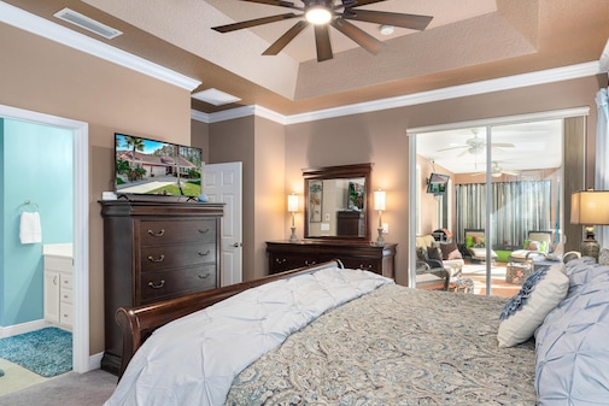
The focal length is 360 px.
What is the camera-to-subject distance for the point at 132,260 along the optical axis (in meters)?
3.07

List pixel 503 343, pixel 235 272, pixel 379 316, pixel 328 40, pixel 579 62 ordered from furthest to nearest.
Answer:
pixel 235 272 → pixel 579 62 → pixel 328 40 → pixel 379 316 → pixel 503 343

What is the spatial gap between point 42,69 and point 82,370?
2465mm

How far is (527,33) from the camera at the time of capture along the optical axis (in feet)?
10.1

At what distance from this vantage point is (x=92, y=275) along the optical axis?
3.26 metres

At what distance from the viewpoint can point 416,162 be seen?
454cm

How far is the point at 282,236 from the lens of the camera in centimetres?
554

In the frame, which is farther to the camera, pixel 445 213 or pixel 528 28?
pixel 445 213

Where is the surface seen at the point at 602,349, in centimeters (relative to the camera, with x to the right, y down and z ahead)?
(80, 39, 91)

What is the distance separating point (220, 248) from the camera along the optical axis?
381cm

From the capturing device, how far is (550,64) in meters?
3.51

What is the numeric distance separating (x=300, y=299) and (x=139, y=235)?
5.72 ft

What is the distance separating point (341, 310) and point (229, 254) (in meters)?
3.36

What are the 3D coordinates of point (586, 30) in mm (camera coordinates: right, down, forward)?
(2324, -1417, 2837)

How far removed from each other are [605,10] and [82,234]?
4490 millimetres

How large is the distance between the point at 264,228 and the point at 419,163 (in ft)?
7.55

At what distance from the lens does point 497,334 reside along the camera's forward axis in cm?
165

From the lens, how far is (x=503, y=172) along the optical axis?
12.9 ft

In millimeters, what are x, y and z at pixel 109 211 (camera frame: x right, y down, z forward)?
(-1686, 77, 3272)

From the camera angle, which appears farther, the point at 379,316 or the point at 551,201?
the point at 551,201

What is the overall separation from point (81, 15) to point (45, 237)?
281cm

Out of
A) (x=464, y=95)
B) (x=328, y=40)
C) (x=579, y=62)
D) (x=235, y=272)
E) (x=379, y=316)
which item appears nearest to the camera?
(x=379, y=316)

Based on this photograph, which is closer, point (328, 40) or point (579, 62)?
point (328, 40)
